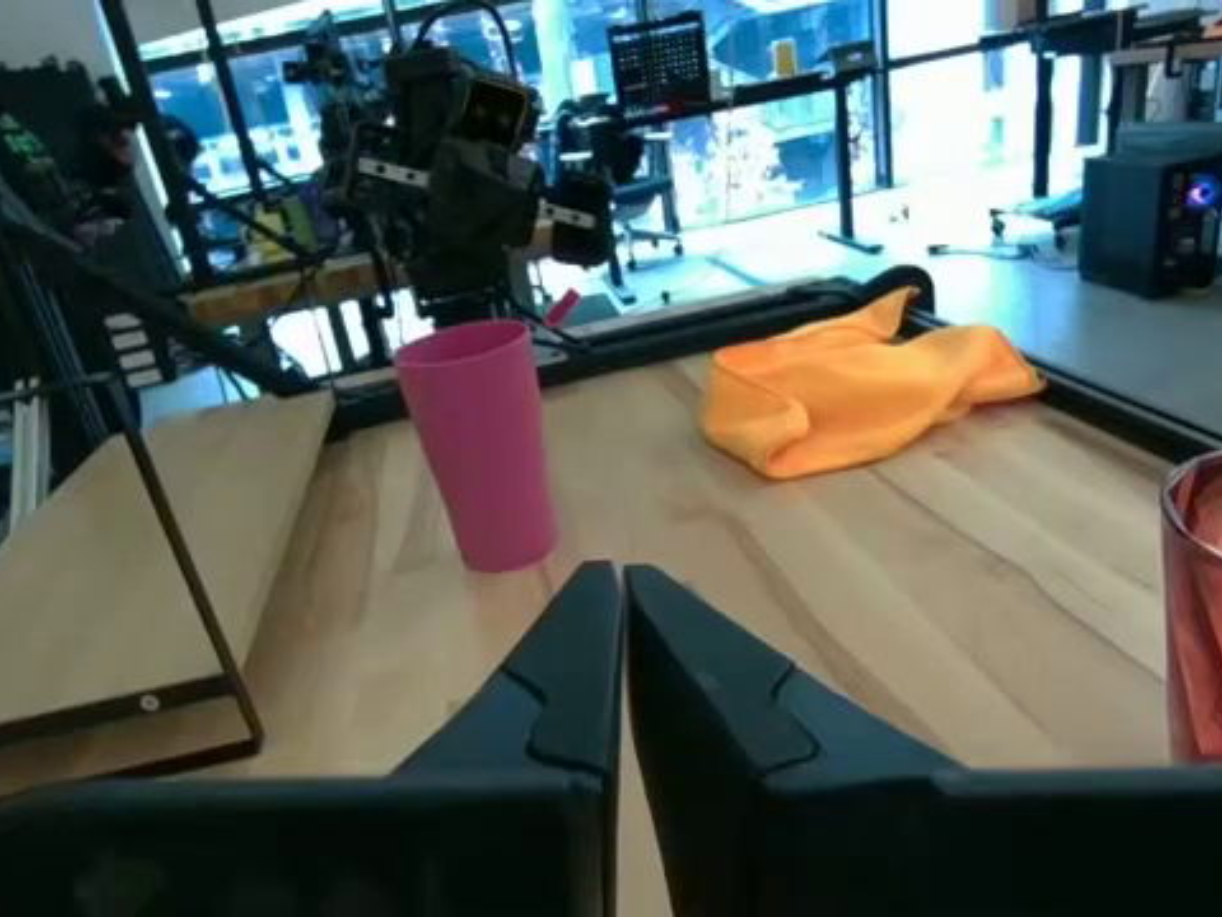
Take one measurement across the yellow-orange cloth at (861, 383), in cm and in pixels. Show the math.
Actual size ≈ 22.4 cm
Edges: (708, 435), (1003, 337)
Size in pixels = sqrt((1003 - 708)^2 + (435 - 337)^2) = 311 px
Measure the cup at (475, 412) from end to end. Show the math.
Actual size ≈ 14.7 cm
Edges: (457, 326), (509, 570)
Size in pixels = sqrt((509 - 457)^2 + (570 - 326)^2) = 249 px
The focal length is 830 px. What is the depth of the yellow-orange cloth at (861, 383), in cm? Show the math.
Depth = focal length * actual size / size in pixels = 830 * 22.4 / 311 = 59.8 cm
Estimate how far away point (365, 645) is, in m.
0.440
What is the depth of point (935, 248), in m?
4.700
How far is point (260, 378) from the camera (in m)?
0.729
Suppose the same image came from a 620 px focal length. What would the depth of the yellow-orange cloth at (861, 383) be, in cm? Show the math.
Depth = focal length * actual size / size in pixels = 620 * 22.4 / 311 = 44.7 cm
